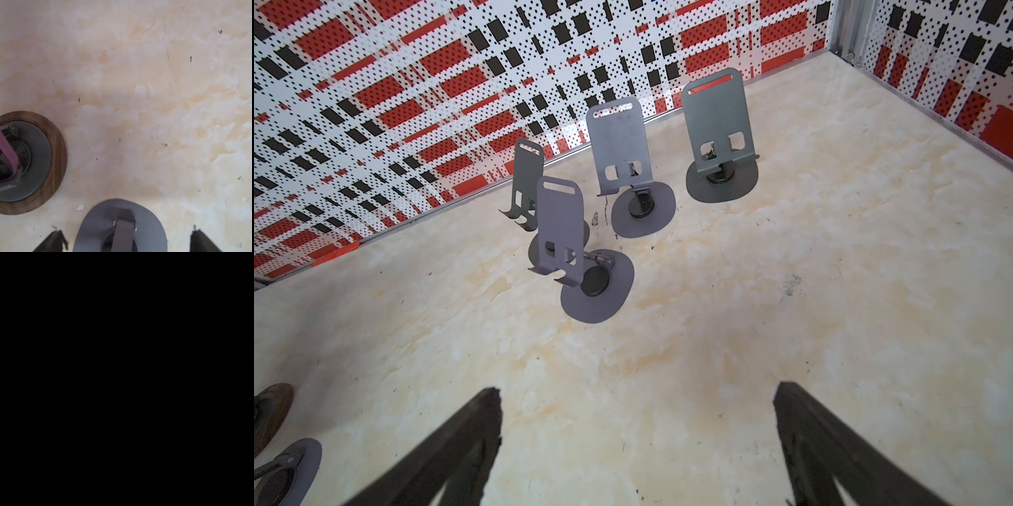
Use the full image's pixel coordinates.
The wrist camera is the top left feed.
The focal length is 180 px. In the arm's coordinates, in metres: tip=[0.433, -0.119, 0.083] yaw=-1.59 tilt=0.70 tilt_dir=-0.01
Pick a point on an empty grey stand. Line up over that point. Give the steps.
Empty grey stand: pixel (153, 247)
Going straight down, the gripper lands at: (125, 220)
Error right in the picture ≈ 0.025 m
Error up in the picture ≈ -0.023 m
Picture right, in the arm's axes = (cos(yaw), sin(yaw)) = (cos(-1.59), sin(-1.59)) = (-0.019, -1.000)
Picture up, in the arm's axes = (-sin(yaw), cos(yaw)) = (1.000, -0.019)
Move = error right * picture right + error up * picture up = 0.025 * (-0.019, -1.000) + (-0.023) * (1.000, -0.019) = (-0.023, -0.025) m
New position = tip + move = (0.433, -0.119) + (-0.023, -0.025) = (0.410, -0.144) m
Length of the move = sqrt((-0.023)^2 + (-0.025)^2) = 0.034 m
Lined up before the move (within 0.02 m)? 0.034 >= 0.02, so no
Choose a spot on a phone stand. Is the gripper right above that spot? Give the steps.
Phone stand: pixel (59, 160)
Going straight down, the gripper lands at: (125, 220)
Error right in the picture ≈ -0.063 m
Error up in the picture ≈ 0.051 m
Picture right, in the arm's axes = (cos(yaw), sin(yaw)) = (cos(-1.59), sin(-1.59)) = (-0.019, -1.000)
Picture up, in the arm's axes = (-sin(yaw), cos(yaw)) = (1.000, -0.019)
Move = error right * picture right + error up * picture up = -0.063 * (-0.019, -1.000) + 0.051 * (1.000, -0.019) = (0.052, 0.062) m
New position = tip + move = (0.433, -0.119) + (0.052, 0.062) = (0.485, -0.057) m
Length of the move = sqrt(0.052^2 + 0.062^2) = 0.081 m
Lined up (within 0.02 m)? 0.081 >= 0.02, so no
